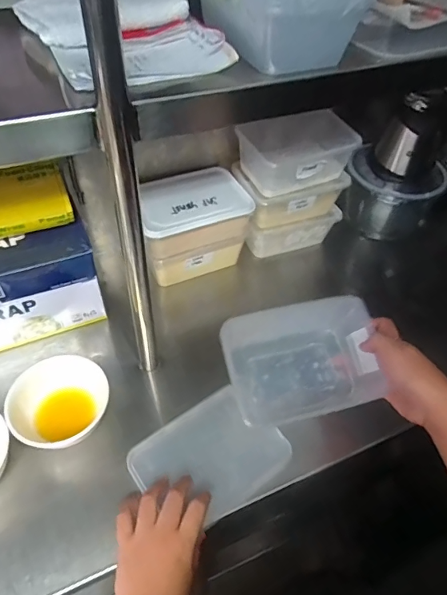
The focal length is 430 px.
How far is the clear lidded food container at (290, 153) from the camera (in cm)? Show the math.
Opposite edges: (240, 163), (361, 141)
Actual size ≈ 19.7 cm
Size in pixels = sqrt((361 - 240)^2 + (163 - 141)^2) = 123 px
Distance from the camera = focal length * actual size / size in pixels = 430 * 19.7 / 123 = 68.9 cm
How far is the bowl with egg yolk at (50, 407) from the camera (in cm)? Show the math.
Opposite edges: (4, 401), (108, 401)
Actual size ≈ 12.8 cm
Size in pixels = 108 - 4 = 104 px
Distance from the camera = focal length * actual size / size in pixels = 430 * 12.8 / 104 = 52.9 cm
